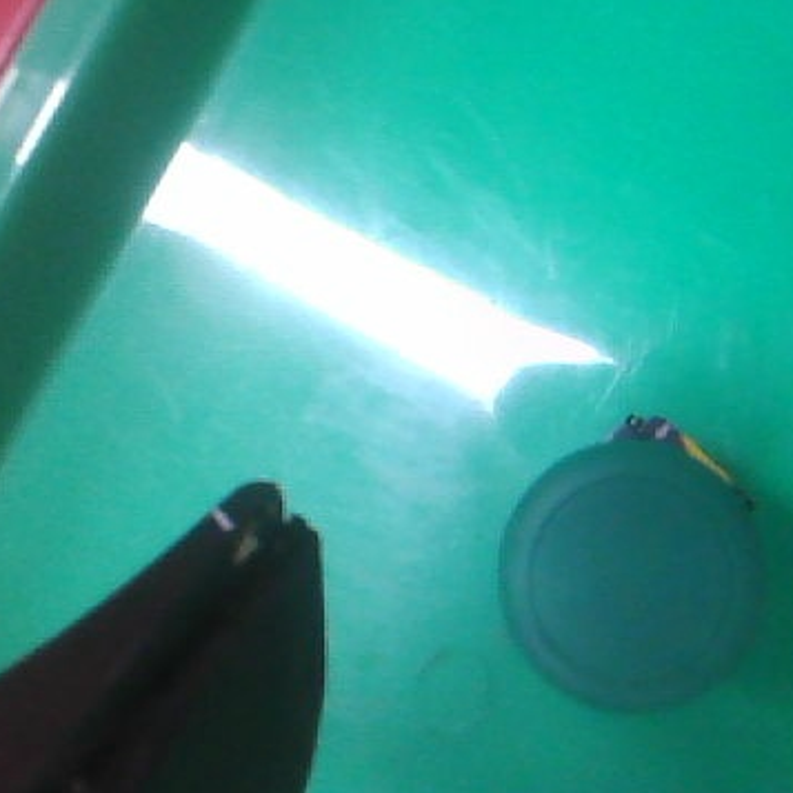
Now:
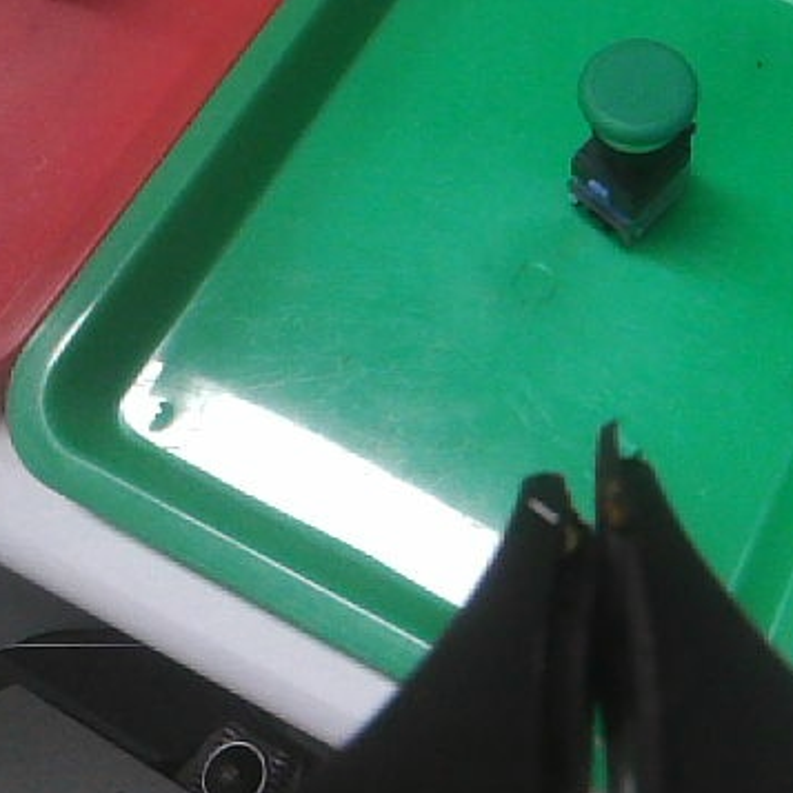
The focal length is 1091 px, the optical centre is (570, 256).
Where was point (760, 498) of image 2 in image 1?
out of view
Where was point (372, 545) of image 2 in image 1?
out of view
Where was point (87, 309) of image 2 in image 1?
out of view
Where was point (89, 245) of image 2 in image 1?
out of view
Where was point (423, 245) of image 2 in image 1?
hidden
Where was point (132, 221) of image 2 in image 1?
out of view
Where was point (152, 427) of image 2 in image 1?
out of view
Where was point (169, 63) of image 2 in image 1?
out of view
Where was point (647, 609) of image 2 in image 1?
on the gripper
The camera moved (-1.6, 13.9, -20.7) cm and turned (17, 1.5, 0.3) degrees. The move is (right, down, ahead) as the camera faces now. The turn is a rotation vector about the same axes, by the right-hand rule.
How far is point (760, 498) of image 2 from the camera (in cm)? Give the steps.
Same point in image 1: out of view, so can't triangulate
Estimated depth ~ 36.1 cm
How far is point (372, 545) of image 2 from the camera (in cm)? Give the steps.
Same point in image 1: out of view, so can't triangulate
Estimated depth ~ 35.3 cm
